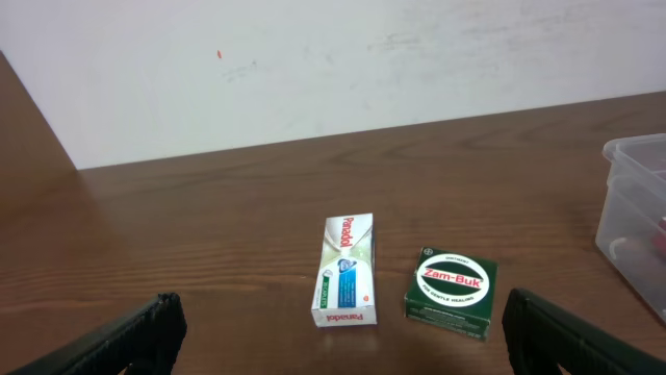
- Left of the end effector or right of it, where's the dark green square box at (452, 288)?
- Pretty sure it's right.
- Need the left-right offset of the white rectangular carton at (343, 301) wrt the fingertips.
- I'd say 0.008 metres to the right.
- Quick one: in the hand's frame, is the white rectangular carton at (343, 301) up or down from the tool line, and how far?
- Go 0.127 metres down.
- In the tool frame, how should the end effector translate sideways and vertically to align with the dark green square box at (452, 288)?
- You'd move 0.093 metres to the right and 0.115 metres down.
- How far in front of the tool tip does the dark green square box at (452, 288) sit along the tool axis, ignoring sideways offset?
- About 0.133 metres, forward only.
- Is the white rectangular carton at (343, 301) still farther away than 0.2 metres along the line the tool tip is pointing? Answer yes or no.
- no
